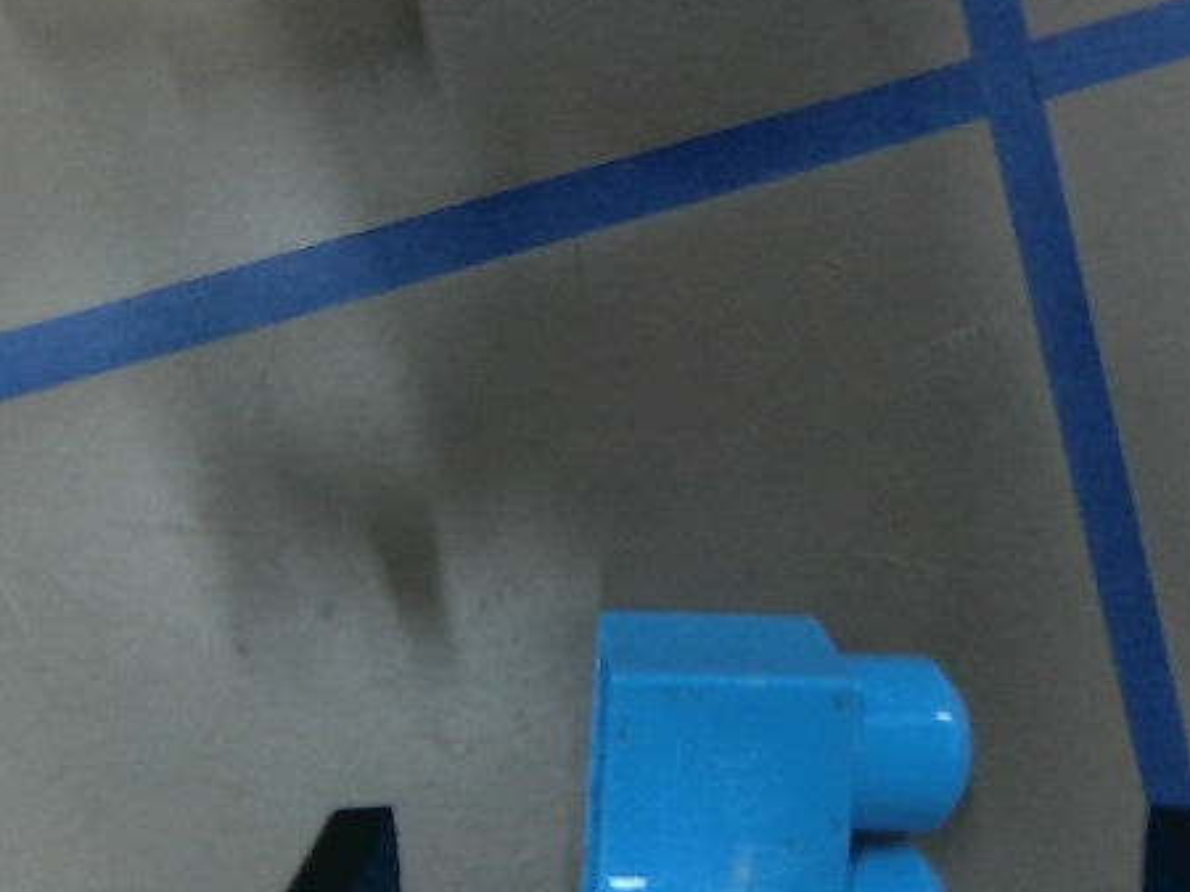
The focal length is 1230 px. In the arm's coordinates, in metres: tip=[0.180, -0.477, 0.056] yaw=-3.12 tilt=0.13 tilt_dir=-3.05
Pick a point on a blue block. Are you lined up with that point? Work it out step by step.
Blue block: pixel (749, 747)
Spot straight below the gripper: (753, 769)
Gap right in the picture ≈ -0.001 m
Gap up in the picture ≈ 0.003 m
Picture right, in the arm's axes = (cos(yaw), sin(yaw)) = (cos(-3.12), sin(-3.12)) = (-1.000, -0.022)
Picture up, in the arm's axes = (-sin(yaw), cos(yaw)) = (0.022, -1.000)
Move = gap right × picture right + gap up × picture up = -0.001 × (-1.000, -0.022) + 0.003 × (0.022, -1.000) = (0.001, -0.003) m
Goal = tip + move = (0.180, -0.477) + (0.001, -0.003) = (0.181, -0.480) m
Distance to move = √(0.001² + (-0.003)²) = 0.003 m
Lined up (within 0.02 m)? 0.003 < 0.02, so yes
